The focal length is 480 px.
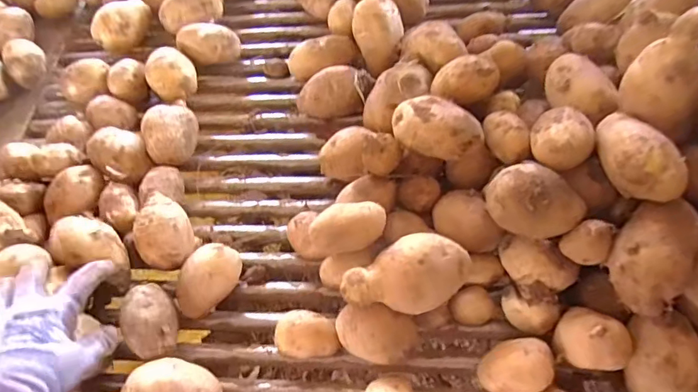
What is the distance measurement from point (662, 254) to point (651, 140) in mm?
84

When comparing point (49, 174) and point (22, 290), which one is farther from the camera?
point (49, 174)

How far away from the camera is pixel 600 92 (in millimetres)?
427

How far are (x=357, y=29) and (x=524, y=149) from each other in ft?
0.819

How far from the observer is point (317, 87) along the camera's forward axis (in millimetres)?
527

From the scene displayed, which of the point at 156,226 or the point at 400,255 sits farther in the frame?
the point at 156,226

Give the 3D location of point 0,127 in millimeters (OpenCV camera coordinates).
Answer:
(-462, -91, 610)

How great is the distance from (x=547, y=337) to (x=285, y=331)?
8.57 inches

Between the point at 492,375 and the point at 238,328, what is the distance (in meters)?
0.230

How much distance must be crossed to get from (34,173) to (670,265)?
0.598 meters

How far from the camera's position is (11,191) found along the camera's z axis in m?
0.495

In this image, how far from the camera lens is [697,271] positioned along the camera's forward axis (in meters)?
0.371

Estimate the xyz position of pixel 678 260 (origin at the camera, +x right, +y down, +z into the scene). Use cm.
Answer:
(23.3, 4.5, 34.8)

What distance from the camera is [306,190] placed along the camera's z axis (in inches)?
20.64

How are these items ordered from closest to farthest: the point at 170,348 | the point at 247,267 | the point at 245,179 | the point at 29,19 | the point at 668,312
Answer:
the point at 668,312, the point at 170,348, the point at 247,267, the point at 245,179, the point at 29,19

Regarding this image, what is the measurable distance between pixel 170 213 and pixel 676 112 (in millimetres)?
443

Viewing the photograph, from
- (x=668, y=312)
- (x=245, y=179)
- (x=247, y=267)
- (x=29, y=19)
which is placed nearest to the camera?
(x=668, y=312)

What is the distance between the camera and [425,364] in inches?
16.71

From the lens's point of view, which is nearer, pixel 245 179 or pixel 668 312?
pixel 668 312

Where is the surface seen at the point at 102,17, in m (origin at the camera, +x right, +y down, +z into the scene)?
(-0.327, -0.236, 0.611)

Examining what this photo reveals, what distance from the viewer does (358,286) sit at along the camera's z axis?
1.291ft

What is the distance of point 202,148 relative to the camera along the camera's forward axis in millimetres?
561

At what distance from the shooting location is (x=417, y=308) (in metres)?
0.395
